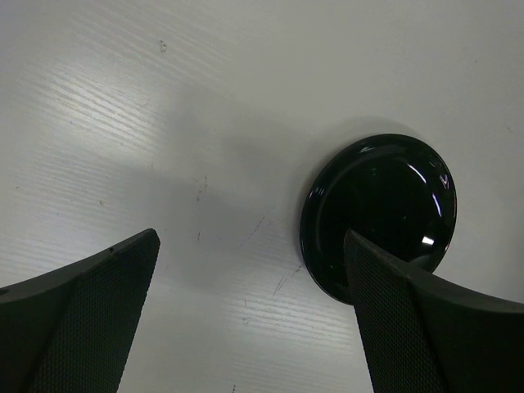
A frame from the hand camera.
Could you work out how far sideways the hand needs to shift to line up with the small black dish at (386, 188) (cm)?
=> Just about 11.0 cm to the right.
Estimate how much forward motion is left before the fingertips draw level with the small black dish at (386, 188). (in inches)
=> 3.8 in in the pointing direction.
